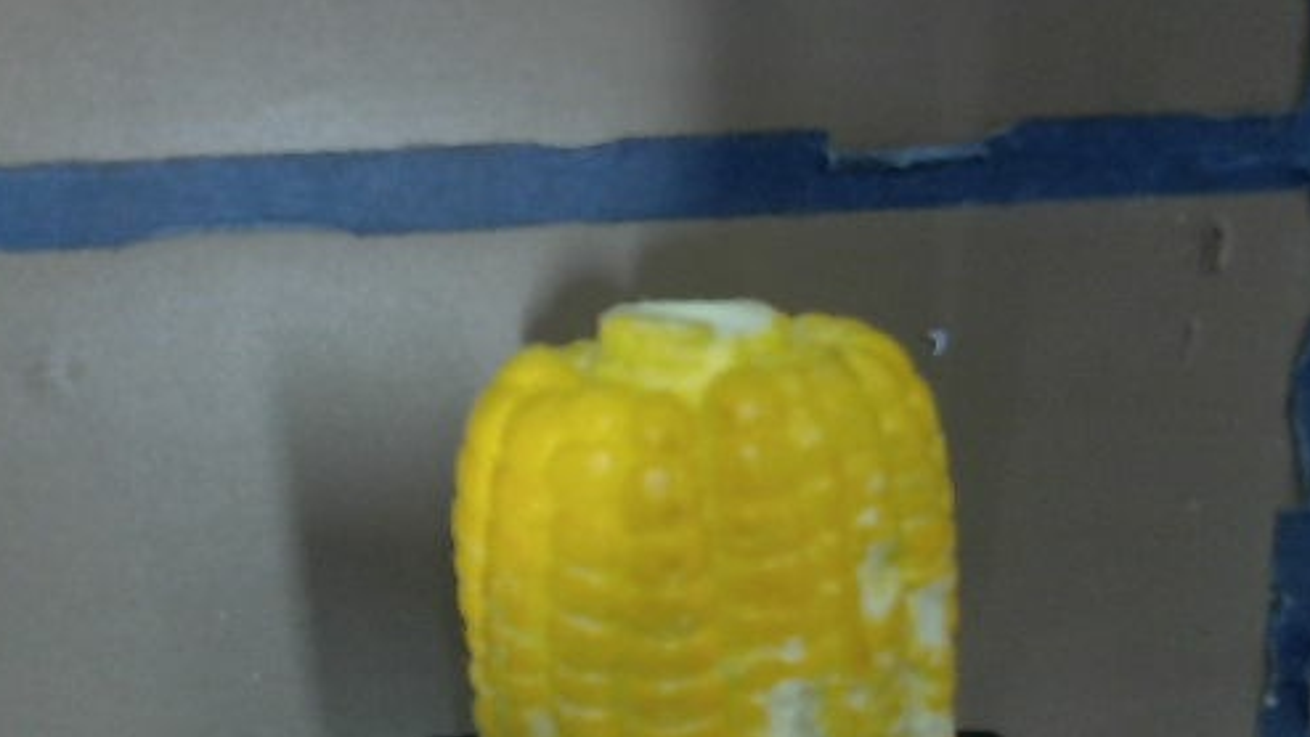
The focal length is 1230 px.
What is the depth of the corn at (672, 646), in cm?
11.8
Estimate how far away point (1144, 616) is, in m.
0.164
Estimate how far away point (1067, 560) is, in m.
0.162
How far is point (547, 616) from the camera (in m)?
0.112
